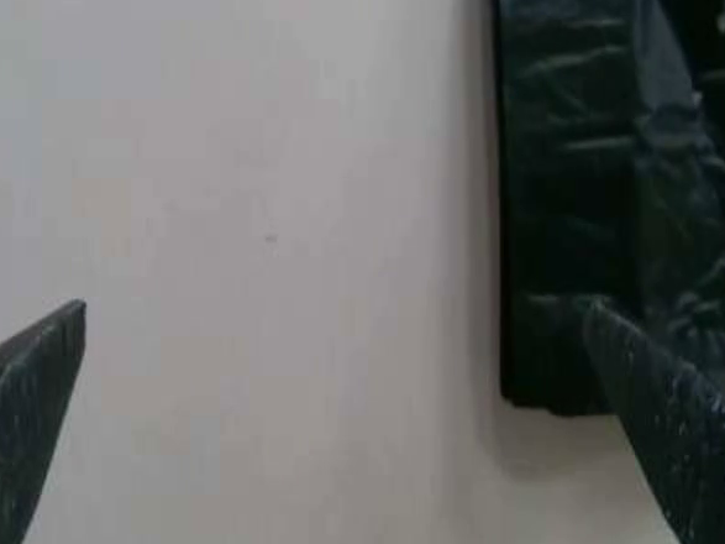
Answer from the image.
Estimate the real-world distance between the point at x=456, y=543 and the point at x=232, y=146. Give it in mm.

296 mm

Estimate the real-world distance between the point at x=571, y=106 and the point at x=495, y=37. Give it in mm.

61 mm

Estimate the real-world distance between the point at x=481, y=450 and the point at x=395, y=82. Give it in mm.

223 mm

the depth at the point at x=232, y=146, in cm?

46.8 cm

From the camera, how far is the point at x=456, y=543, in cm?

48.9 cm

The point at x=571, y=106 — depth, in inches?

16.8 in

